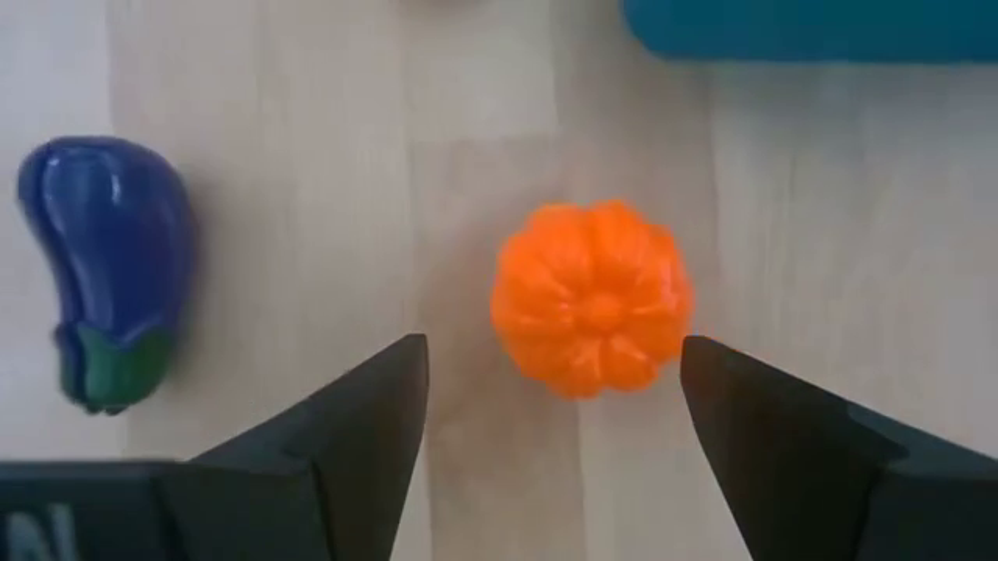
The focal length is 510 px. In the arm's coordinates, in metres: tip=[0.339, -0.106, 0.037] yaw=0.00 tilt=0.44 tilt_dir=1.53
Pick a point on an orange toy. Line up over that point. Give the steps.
Orange toy: pixel (594, 290)
Going straight down, the gripper lands at: (540, 358)
Offset right in the image ~ 0.013 m
Offset up in the image ~ 0.017 m
Image right, in the arm's axes = (cos(yaw), sin(yaw)) = (cos(0.00), sin(0.00)) = (1.000, 0.000)
Image up, in the arm's axes = (-sin(yaw), cos(yaw)) = (0.000, 1.000)
Move = offset right * image right + offset up * image up = 0.013 * (1.000, 0.000) + 0.017 * (0.000, 1.000) = (0.013, 0.017) m
Goal = tip + move = (0.339, -0.106) + (0.013, 0.017) = (0.352, -0.089) m
Distance to move = sqrt(0.013**2 + 0.017**2) = 0.021 m
Lined up already (within 0.02 m)? 0.021 >= 0.02, so no
